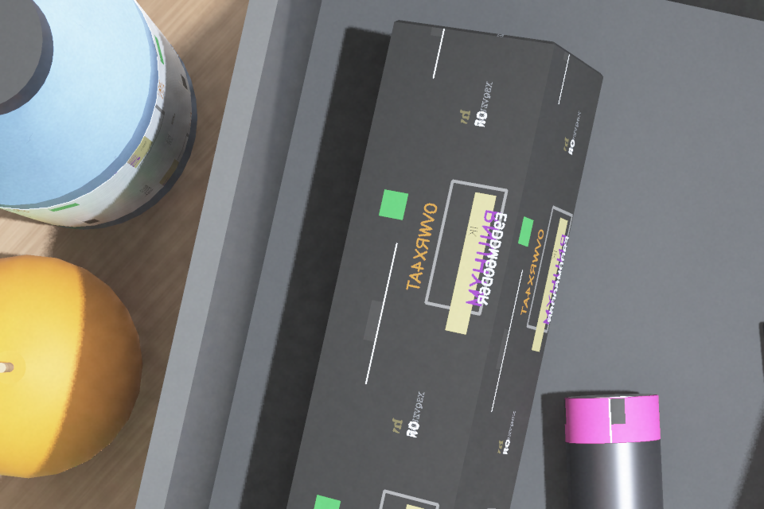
What's the camera's distance to the spot at pixel (27, 378)? -> 0.504 metres.
In this picture, how far from the camera is the spot at pixel (491, 31)? -> 0.558 metres.
what's the real distance the spot at pixel (27, 378) to the spot at pixel (491, 31) -> 0.164 metres.
Q: distance between the spot at pixel (405, 197) and the spot at pixel (141, 160)? -> 0.071 metres.
Estimate the camera's range to the spot at pixel (577, 279). -> 0.555 metres.
Say how far the spot at pixel (471, 138) is from the spot at pixel (66, 333). -> 0.116 metres.
